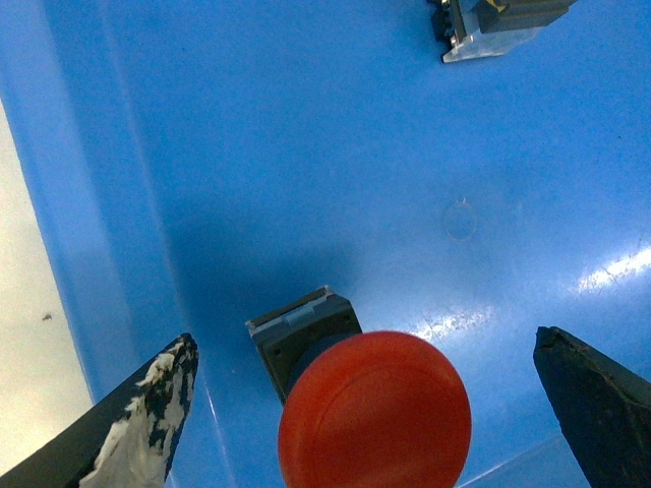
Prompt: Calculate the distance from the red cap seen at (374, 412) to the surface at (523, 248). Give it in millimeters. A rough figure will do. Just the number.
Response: 120

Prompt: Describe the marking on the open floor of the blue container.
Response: There is a small, faint circular mark on the smooth blue surface.

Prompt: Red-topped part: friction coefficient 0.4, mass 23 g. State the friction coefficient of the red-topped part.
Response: The friction coefficient of the red-topped part is 0.4.

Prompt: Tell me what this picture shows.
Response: A gripper's two dark fingertips reach into a blue container holding a part with a round red top, while another dark and clear part sits near the upper edge of the view.

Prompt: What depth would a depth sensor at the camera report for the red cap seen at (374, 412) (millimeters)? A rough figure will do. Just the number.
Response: 77

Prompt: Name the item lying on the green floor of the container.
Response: The container's floor is blue, not green, and a dark part with a round red top is on it.

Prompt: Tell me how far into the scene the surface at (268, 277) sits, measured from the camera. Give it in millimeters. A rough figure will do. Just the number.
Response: 135

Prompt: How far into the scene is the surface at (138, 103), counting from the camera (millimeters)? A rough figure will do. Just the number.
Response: 124

